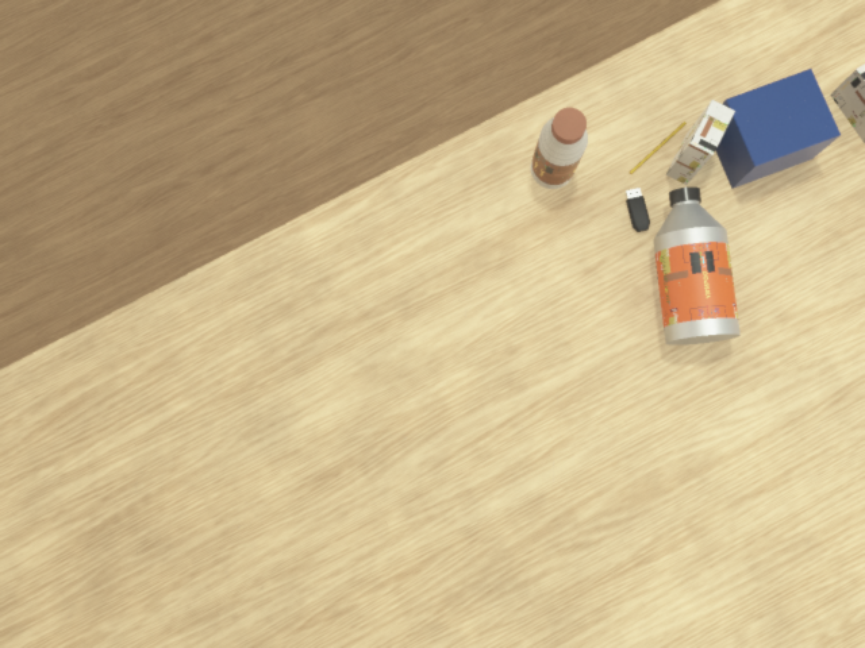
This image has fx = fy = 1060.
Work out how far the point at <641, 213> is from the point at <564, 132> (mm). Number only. 159
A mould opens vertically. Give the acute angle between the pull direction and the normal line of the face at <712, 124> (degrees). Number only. 0
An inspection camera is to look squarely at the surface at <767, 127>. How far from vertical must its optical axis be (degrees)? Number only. 0
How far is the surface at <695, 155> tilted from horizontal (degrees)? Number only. 90
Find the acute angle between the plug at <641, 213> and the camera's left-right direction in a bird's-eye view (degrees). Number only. 78
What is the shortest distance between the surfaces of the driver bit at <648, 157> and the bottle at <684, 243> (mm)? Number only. 48
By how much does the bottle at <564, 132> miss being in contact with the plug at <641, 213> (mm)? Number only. 54
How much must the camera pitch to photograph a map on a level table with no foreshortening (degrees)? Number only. 8
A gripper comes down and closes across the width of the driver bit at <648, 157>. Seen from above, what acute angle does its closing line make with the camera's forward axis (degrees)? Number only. 43
